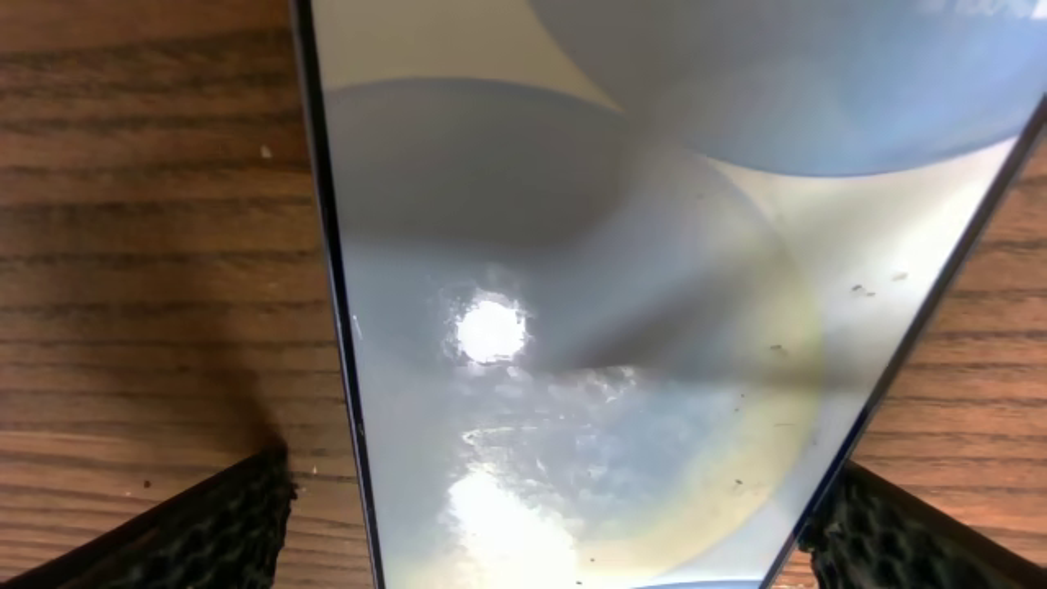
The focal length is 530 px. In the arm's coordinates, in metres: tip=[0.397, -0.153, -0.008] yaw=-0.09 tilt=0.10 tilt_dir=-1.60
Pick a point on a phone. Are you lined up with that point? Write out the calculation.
Phone: at (622, 295)
Spot straight below the gripper: (519, 483)
Gap right in the image: about 0.013 m
Gap up in the image: about 0.040 m
Image right, in the arm's axes = (cos(yaw), sin(yaw)) = (cos(-0.09), sin(-0.09)) = (0.996, -0.090)
Image up, in the arm's axes = (-sin(yaw), cos(yaw)) = (0.090, 0.996)
Move = gap right * image right + gap up * image up = 0.013 * (0.996, -0.090) + 0.040 * (0.090, 0.996) = (0.017, 0.039) m
New position = tip + move = (0.397, -0.153) + (0.017, 0.039) = (0.414, -0.114) m
Distance to move = sqrt(0.017^2 + 0.039^2) = 0.043 m
Lined up (within 0.02 m)? 0.043 >= 0.02, so no
